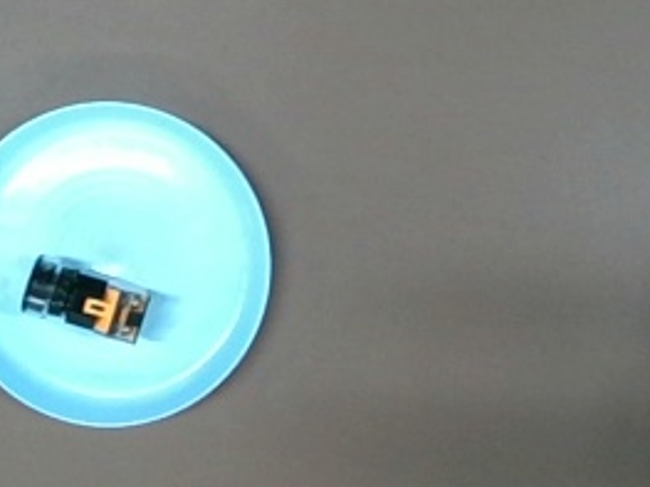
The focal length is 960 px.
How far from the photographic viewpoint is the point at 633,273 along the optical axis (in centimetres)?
57.4

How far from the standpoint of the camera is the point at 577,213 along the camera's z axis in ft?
1.875

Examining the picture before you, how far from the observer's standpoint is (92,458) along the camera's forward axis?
22.14 inches

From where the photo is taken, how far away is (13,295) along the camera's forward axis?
1.814ft

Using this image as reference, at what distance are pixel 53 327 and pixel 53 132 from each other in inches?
4.48

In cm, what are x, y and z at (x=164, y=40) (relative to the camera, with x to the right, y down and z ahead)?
(-9.4, -11.8, 55.6)

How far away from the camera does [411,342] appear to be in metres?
0.569

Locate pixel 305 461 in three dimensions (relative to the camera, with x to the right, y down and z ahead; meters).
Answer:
(-0.012, 0.129, 0.568)

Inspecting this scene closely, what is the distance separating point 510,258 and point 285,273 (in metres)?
0.133

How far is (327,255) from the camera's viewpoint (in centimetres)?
56.5

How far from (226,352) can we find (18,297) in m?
0.126

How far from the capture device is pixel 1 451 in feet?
1.835

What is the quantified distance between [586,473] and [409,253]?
170 mm

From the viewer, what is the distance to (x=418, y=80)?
0.564 meters

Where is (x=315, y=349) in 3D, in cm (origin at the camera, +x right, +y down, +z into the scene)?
(-0.6, 6.3, 56.7)

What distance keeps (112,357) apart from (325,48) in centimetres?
21.9

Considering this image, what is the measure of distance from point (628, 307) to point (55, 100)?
35.9 centimetres

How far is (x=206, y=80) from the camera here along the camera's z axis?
0.559 meters
